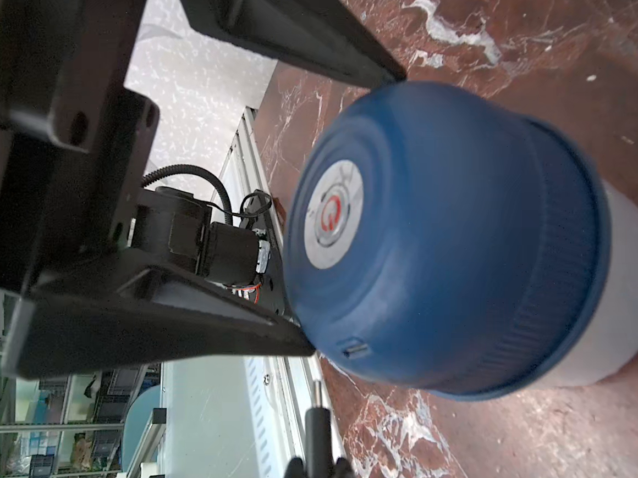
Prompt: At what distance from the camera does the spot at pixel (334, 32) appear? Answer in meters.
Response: Approximately 0.106 meters.

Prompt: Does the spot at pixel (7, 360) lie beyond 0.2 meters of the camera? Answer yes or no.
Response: No.

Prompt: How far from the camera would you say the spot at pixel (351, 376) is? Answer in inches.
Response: Approximately 10.3 inches.

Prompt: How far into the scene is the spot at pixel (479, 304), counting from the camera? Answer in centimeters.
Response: Approximately 8.6 centimeters.

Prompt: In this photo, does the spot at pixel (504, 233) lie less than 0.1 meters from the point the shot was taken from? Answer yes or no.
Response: Yes.

